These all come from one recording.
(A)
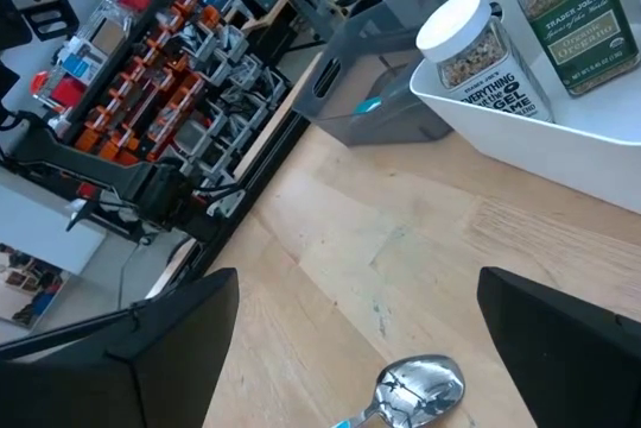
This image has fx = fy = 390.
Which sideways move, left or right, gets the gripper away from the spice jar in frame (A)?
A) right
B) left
B
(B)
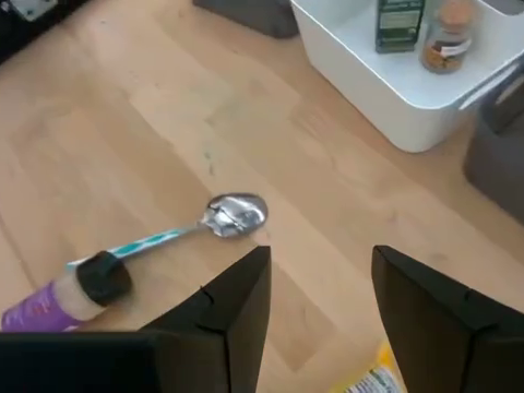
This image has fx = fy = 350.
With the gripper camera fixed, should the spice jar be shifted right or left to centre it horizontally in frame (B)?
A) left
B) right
A
